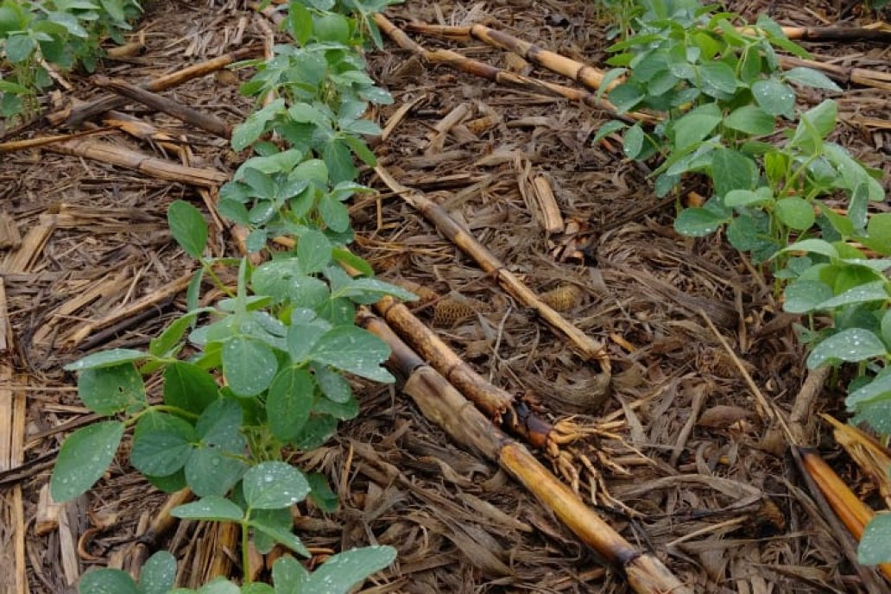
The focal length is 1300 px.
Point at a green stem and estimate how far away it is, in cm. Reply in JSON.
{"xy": [162, 409], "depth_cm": 81.6}
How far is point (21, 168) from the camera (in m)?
1.21
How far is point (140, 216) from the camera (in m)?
1.14
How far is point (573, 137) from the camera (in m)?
1.22
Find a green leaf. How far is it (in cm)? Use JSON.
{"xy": [218, 450], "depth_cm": 79.6}
